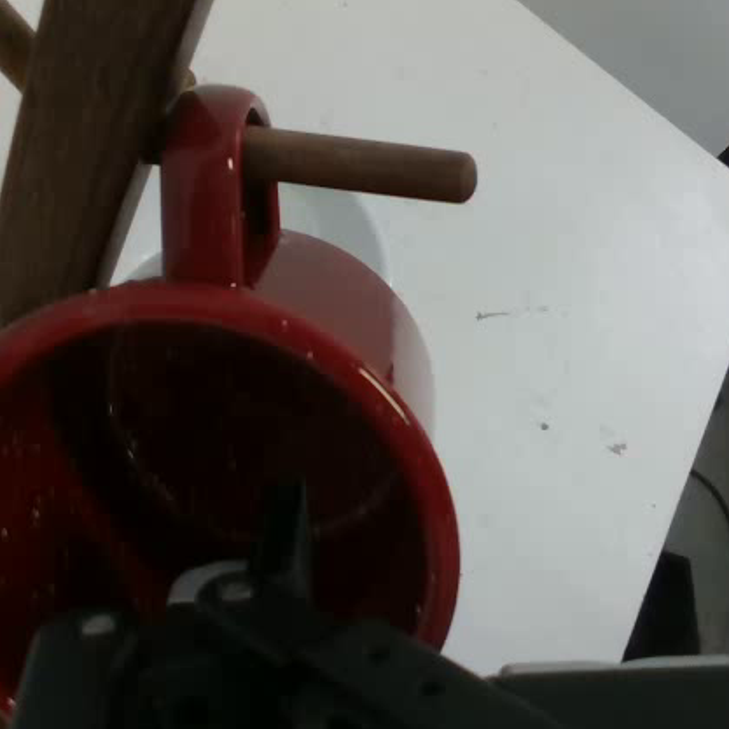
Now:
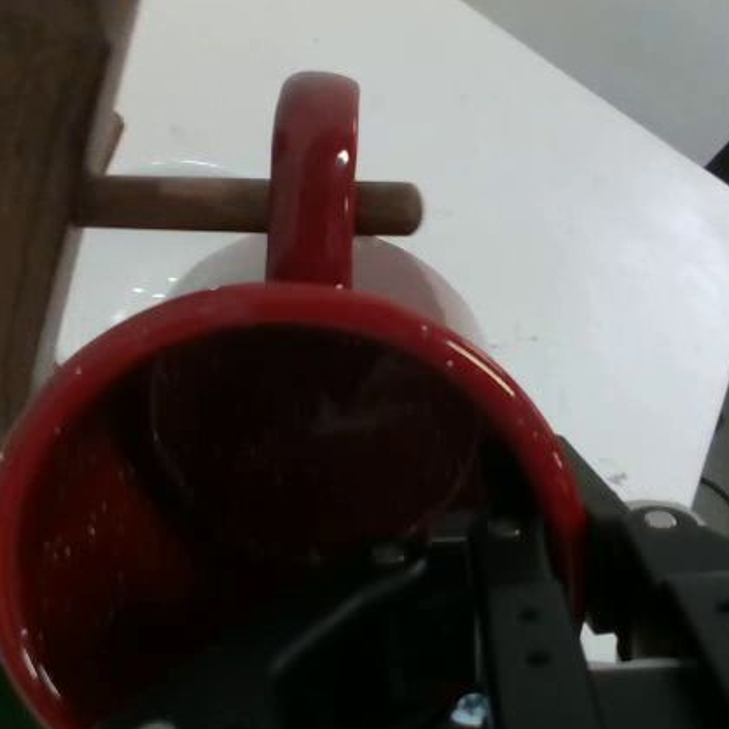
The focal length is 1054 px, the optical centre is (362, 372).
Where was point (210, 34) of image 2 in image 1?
out of view
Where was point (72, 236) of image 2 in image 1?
[140, 172]
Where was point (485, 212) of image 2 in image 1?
[500, 187]
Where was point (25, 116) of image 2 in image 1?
[112, 45]
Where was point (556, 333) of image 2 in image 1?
[563, 310]
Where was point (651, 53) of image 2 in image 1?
[668, 43]
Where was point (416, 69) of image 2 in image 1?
[440, 42]
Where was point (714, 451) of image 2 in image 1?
[705, 440]
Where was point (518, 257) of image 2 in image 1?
[530, 234]
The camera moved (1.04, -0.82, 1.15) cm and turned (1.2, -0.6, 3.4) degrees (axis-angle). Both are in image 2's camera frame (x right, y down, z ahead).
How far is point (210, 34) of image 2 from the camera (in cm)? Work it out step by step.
Same point in image 1: out of view, so can't triangulate
Depth by eye ~ 64.9 cm
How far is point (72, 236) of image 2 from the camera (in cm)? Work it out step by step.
Same point in image 1: (140, 172)
Lens distortion: small
Corrected for the turn = (140, 172) rotated by (-1.2, 0.6, -3.4) degrees = (142, 208)
Parallax in x = 142 - 72 = 70 px
Pixels from centre = 142 - 362 = -220 px
Depth = (focal length * move right - pixels from centre * move ahead) / parallax = (1054 * 1.04 - (-220) * 1.15) / 70 = (1096.16 - (-253)) / 70 = 1349.16 / 70 = 19.3 cm
